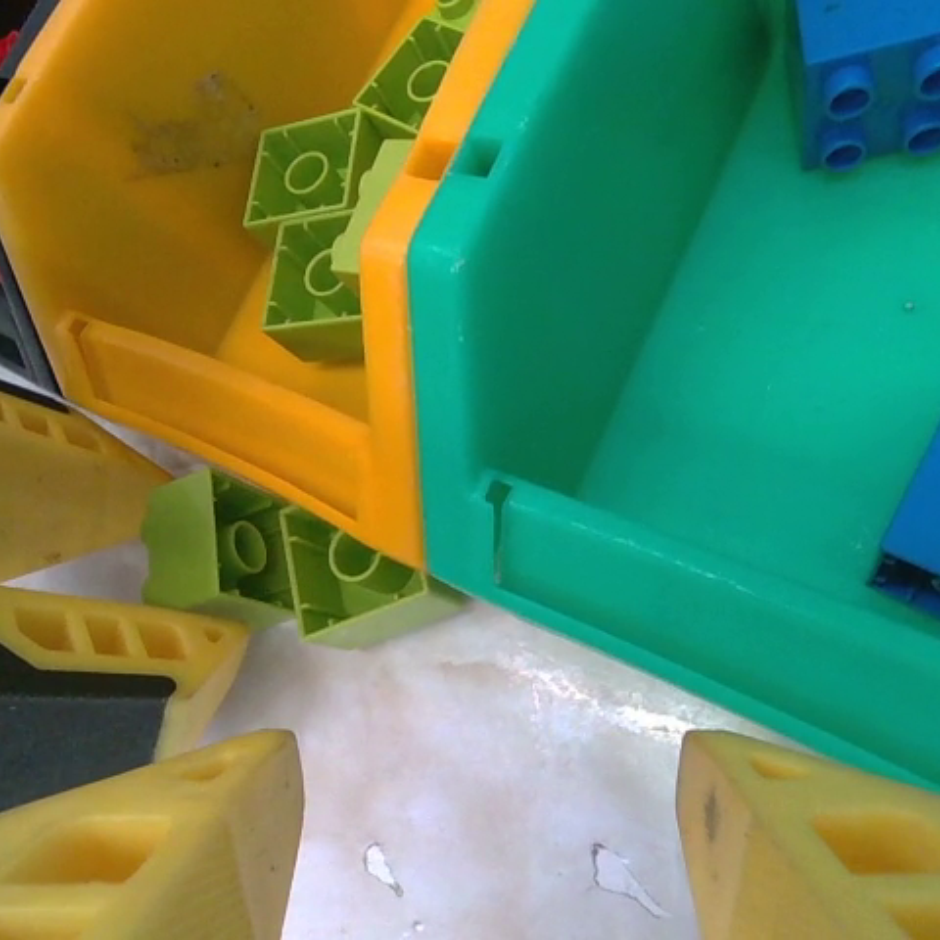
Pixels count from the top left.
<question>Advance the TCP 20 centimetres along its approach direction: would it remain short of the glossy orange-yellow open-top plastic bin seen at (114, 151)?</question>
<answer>No.</answer>
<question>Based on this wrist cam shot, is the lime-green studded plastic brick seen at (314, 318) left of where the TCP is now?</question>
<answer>Yes.</answer>
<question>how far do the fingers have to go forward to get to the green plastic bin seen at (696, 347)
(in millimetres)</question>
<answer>Approximately 95 millimetres.</answer>
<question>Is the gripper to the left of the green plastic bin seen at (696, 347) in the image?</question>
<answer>Yes.</answer>
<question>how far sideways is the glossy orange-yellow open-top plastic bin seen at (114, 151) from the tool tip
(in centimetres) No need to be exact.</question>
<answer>Roughly 9 centimetres to the left for the glossy orange-yellow open-top plastic bin seen at (114, 151).</answer>
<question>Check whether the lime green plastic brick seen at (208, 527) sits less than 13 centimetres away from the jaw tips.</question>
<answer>Yes.</answer>
